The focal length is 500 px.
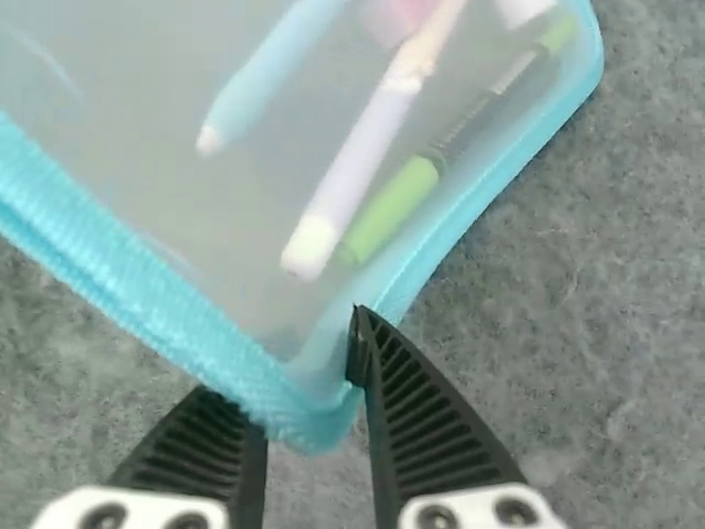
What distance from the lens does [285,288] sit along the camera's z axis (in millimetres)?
171

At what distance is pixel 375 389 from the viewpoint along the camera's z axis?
4.11 inches

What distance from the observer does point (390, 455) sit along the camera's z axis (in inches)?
3.47

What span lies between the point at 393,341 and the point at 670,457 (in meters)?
0.169

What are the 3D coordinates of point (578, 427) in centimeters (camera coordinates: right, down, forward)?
(8.8, 6.6, 20.3)

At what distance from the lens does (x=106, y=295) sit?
8.6 cm

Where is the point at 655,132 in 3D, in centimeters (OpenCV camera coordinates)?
(11.7, -5.3, 20.0)

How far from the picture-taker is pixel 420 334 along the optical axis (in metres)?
0.188

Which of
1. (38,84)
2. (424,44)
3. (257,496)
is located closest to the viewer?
(257,496)

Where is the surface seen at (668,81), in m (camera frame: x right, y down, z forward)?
(0.122, -0.074, 0.199)

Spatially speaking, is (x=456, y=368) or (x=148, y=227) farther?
(x=456, y=368)

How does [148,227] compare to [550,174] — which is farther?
[550,174]

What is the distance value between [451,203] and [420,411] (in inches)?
3.55

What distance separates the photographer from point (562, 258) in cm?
19.7

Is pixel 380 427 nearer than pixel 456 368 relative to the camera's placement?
Yes

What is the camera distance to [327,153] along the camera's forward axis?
17.2 cm

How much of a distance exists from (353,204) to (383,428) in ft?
0.308

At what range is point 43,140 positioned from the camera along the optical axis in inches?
6.04

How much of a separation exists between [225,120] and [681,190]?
0.593ft

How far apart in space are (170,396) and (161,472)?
3.99 inches

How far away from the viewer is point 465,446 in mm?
89

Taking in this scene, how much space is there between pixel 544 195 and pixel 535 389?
3.03 inches

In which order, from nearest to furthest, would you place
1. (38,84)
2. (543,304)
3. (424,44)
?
(38,84) < (424,44) < (543,304)
